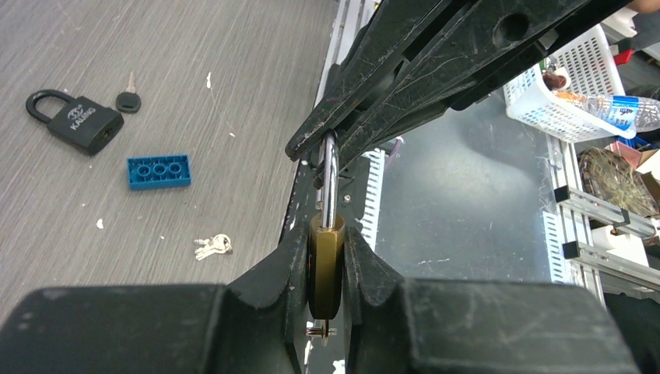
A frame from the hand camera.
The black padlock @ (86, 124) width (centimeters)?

5.4 cm

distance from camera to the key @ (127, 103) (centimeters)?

41.0 cm

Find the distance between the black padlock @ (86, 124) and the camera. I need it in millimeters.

362 mm

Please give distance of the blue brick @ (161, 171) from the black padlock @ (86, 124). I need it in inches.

3.5 in

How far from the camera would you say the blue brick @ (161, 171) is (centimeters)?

39.1 cm

